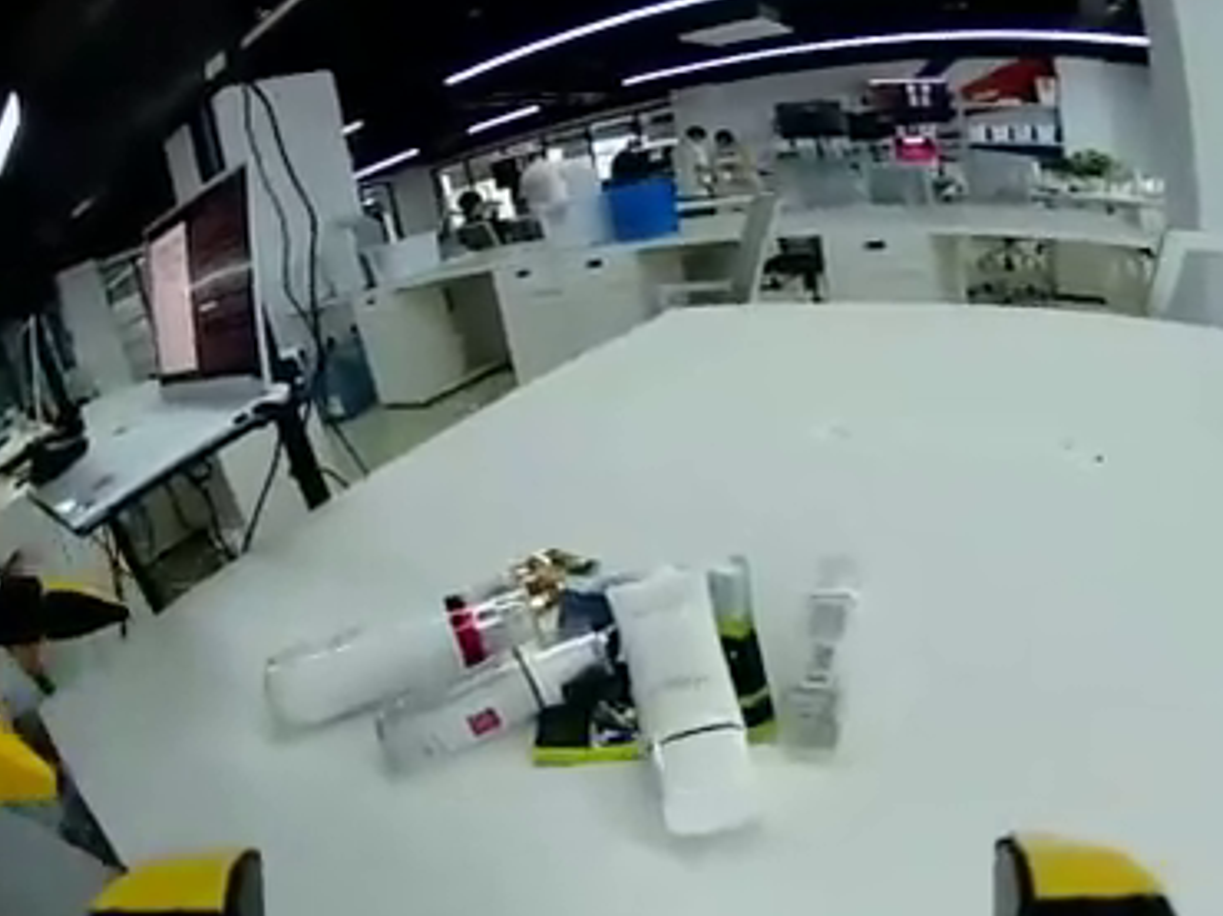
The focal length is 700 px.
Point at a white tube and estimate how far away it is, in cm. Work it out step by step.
Pixel: (679, 696)
Endpoints: (639, 715), (732, 691)
Apparent size = √((732 - 639)² + (715 - 691)²) = 96 px
True size ≈ 4.2 cm
Distance from the camera = focal length × true size / apparent size = 700 × 4.2 / 96 = 30.6 cm
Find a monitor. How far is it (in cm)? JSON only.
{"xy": [209, 276], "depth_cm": 61.5}
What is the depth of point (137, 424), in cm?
71.1
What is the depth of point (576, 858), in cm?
26.6
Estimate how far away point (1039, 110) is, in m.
4.117
